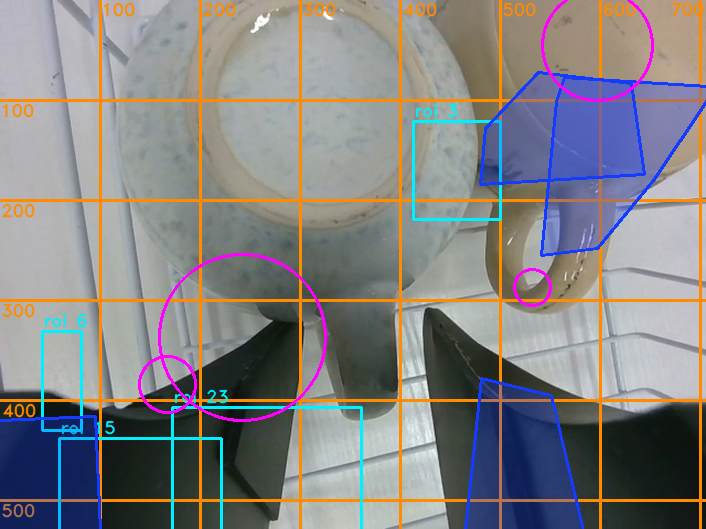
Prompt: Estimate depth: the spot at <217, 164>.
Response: roughly 3.8 in

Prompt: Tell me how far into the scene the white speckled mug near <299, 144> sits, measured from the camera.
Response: roughly 3.9 in

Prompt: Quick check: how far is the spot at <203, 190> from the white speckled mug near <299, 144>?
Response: roughly 1.0 in

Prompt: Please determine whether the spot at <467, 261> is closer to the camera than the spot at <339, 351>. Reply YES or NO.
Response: NO

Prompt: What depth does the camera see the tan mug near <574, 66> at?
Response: roughly 4.3 in

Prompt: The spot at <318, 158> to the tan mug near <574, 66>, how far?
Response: roughly 2.8 in

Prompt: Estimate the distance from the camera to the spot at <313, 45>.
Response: roughly 3.9 in

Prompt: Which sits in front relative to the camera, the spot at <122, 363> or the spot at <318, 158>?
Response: the spot at <318, 158>

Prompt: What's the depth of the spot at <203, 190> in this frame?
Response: roughly 3.9 in

